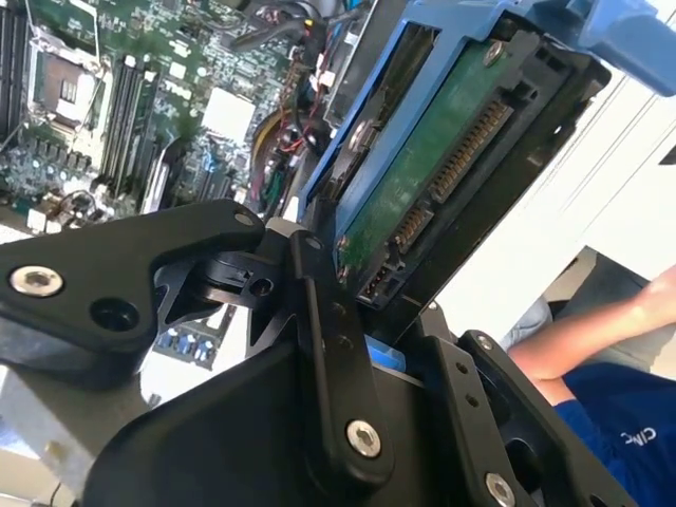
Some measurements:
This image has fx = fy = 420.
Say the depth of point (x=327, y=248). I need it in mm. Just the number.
116
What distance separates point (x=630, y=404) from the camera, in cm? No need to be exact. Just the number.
79
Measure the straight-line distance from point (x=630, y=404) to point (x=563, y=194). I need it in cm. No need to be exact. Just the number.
54
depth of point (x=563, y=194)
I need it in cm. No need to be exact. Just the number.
51
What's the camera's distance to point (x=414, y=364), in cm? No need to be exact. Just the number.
11
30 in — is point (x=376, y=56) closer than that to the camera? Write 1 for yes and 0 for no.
1
